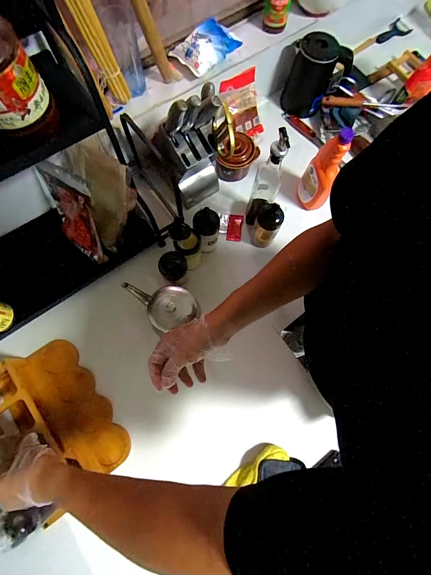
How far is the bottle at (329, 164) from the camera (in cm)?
67.6
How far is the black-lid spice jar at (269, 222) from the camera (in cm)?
68.6
